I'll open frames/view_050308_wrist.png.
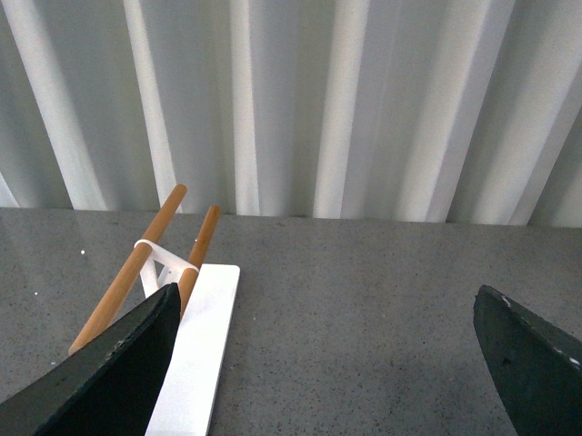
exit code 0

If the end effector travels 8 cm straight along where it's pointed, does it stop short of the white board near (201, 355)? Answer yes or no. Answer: yes
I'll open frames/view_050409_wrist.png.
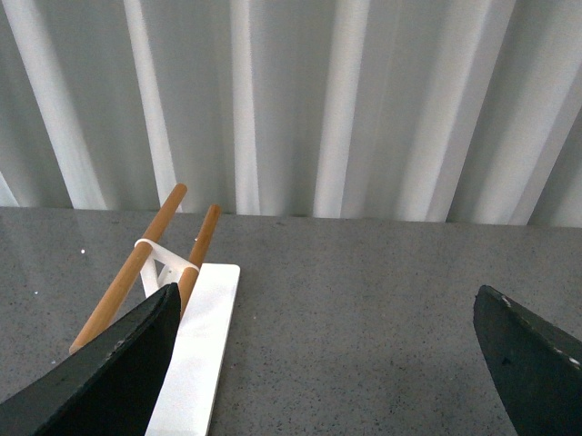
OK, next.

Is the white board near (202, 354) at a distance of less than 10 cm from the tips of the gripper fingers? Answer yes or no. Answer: no
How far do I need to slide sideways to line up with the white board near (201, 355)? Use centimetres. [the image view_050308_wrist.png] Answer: left by 10.5 cm
